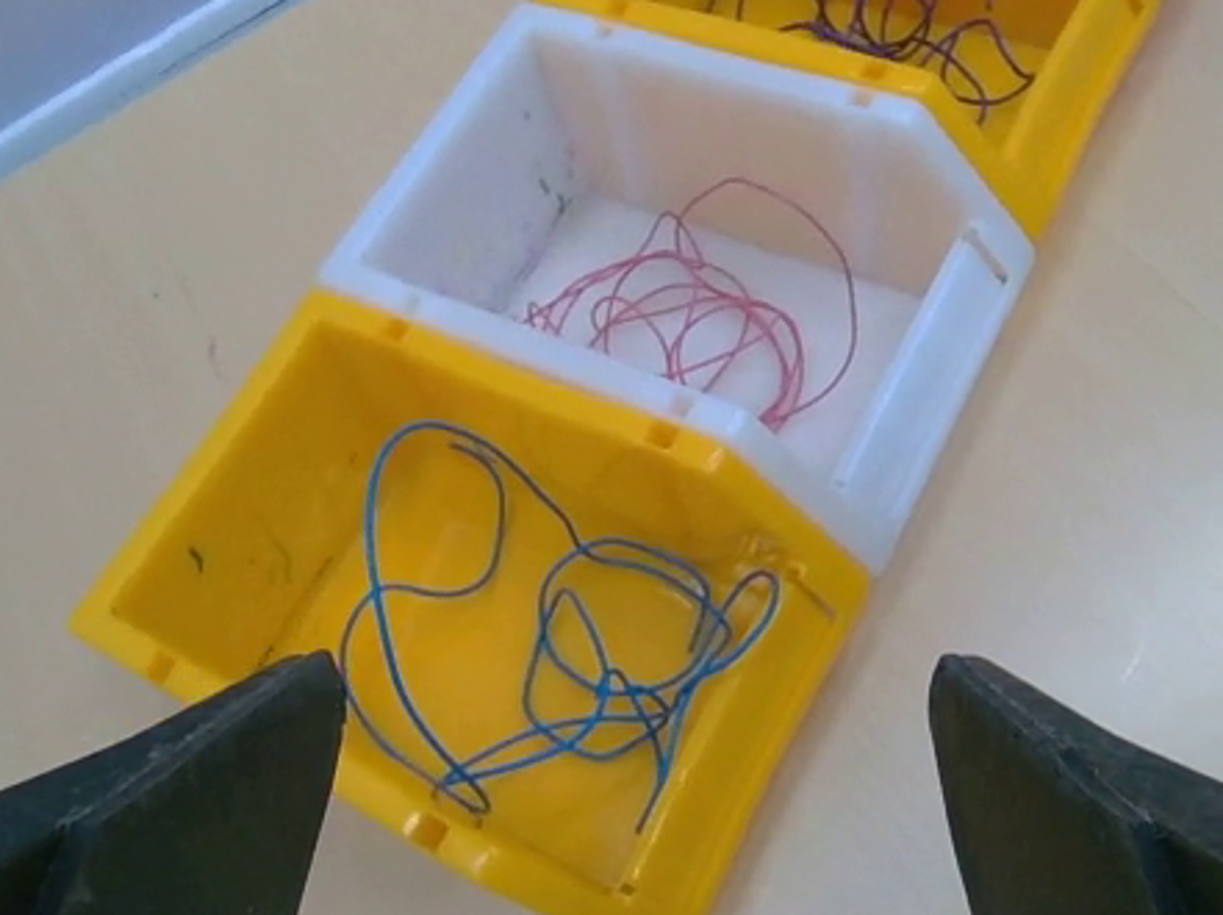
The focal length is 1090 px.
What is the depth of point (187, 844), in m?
0.10
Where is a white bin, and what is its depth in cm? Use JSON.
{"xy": [586, 126], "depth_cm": 37.3}
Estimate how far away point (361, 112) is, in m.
0.46
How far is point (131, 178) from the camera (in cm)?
46.3
